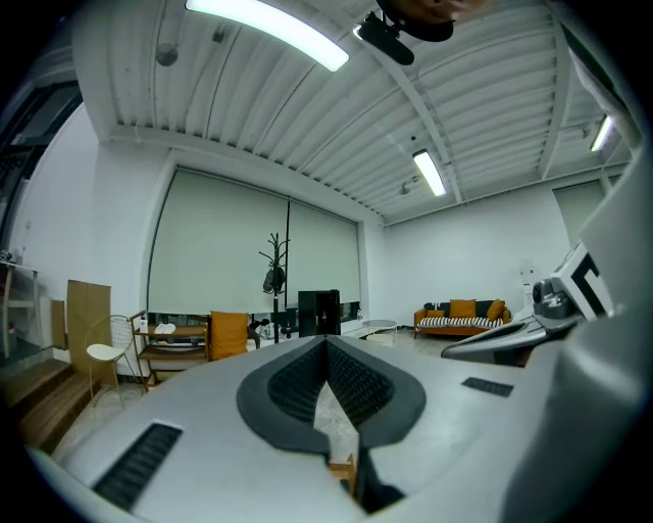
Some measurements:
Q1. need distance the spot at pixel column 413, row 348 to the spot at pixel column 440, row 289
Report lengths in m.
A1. Roughly 1.52 m

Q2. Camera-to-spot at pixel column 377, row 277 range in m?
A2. Roughly 3.36 m

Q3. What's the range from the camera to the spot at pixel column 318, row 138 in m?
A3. Roughly 1.68 m

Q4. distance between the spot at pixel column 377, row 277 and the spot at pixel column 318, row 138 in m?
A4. Roughly 2.86 m

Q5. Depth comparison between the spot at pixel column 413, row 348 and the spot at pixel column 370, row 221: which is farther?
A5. The spot at pixel column 370, row 221

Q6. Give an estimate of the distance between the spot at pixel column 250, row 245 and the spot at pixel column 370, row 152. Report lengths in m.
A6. Roughly 2.12 m

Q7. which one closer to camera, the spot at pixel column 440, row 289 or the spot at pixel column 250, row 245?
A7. The spot at pixel column 250, row 245

